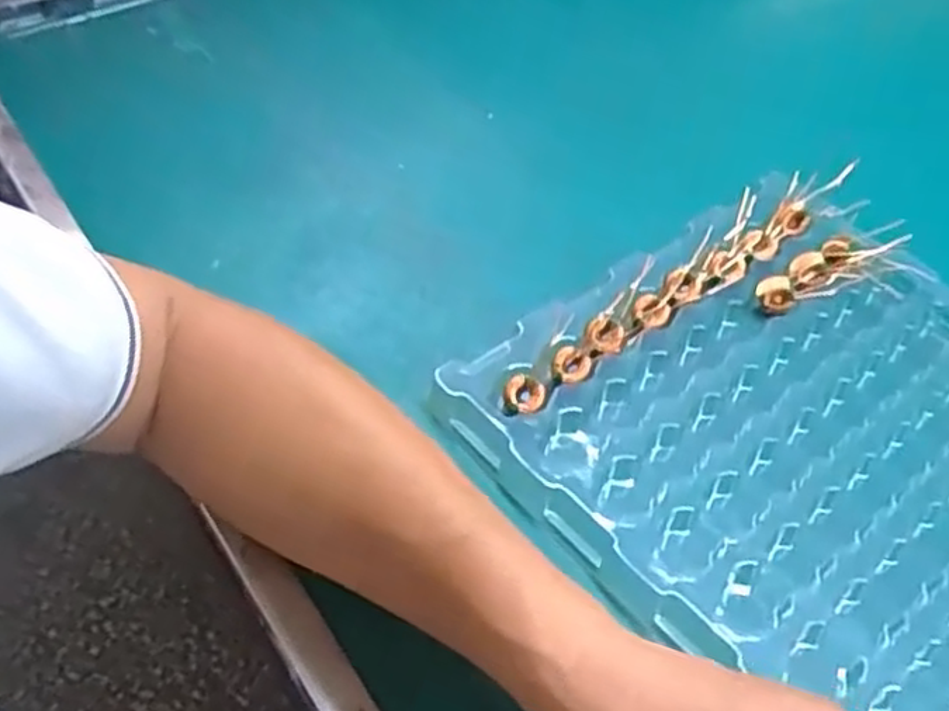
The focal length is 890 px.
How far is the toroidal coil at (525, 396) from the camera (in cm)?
44.4
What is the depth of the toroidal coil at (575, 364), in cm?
46.3
